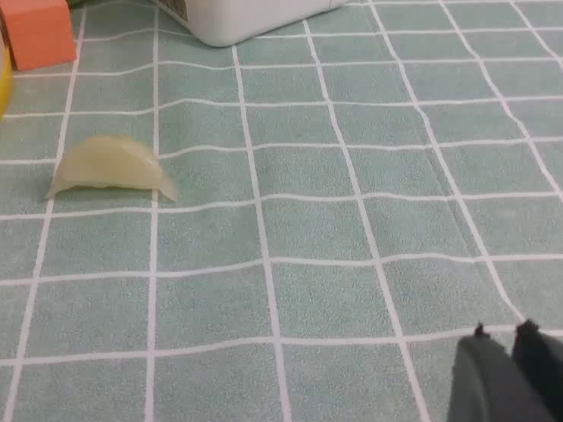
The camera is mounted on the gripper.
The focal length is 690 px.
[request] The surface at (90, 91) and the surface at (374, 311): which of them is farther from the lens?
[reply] surface at (90, 91)
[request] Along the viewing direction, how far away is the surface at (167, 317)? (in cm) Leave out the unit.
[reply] 26.7
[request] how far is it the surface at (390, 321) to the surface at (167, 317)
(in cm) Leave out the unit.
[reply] 8.7
